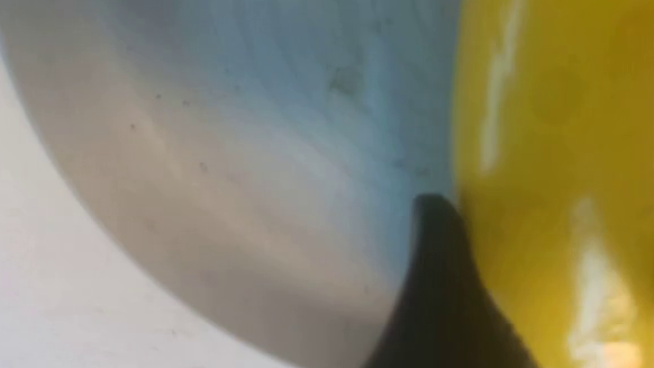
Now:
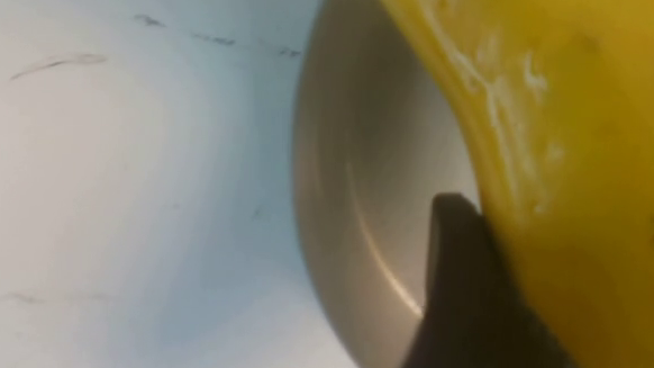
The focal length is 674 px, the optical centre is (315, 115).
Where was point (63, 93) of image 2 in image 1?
out of view
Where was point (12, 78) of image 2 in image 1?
out of view
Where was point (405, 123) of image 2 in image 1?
out of view
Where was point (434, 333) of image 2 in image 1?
on the gripper
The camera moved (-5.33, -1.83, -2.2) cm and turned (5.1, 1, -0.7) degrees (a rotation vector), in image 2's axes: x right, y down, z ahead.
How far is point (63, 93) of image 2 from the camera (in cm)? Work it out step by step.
Match in image 1: out of view, so can't triangulate
Depth by eye ≈ 16.7 cm
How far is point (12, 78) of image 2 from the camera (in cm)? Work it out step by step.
Match in image 1: out of view, so can't triangulate
Depth by eye ≈ 16.6 cm
